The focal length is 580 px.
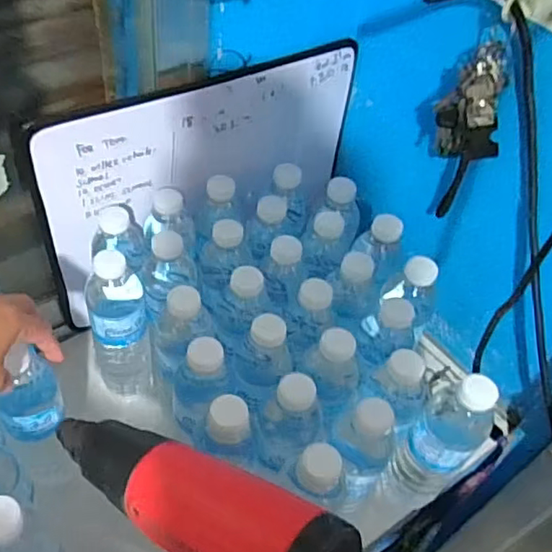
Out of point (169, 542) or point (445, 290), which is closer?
point (169, 542)

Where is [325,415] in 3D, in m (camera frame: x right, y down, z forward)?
(0.047, 0.136, 0.550)

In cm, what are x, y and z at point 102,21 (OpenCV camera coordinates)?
(-23.0, -33.0, 79.0)

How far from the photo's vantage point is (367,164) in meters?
0.772

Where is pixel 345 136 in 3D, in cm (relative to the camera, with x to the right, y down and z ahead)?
(8.7, -17.7, 78.9)

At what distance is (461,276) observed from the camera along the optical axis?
71.1 centimetres

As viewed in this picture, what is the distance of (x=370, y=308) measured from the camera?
0.606 metres

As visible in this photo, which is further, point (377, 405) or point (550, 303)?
point (550, 303)

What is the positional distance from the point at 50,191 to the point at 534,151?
467 millimetres

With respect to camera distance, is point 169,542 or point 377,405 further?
point 377,405

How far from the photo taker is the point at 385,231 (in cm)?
63.7

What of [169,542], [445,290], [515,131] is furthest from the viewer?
[445,290]

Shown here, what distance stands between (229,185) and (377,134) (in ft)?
0.684

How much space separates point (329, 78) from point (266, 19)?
12.4 centimetres

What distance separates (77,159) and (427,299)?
37.7 centimetres

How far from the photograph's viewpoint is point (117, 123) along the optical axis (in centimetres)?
57.4

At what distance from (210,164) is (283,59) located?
0.134m

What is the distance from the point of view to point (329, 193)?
67.4 cm

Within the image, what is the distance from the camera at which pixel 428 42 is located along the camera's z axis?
2.134ft

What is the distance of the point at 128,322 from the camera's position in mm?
590

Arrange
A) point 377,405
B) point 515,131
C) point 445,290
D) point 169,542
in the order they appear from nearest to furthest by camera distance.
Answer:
point 169,542, point 377,405, point 515,131, point 445,290

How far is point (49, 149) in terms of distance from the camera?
1.808 ft

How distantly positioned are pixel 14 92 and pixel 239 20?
35.0cm
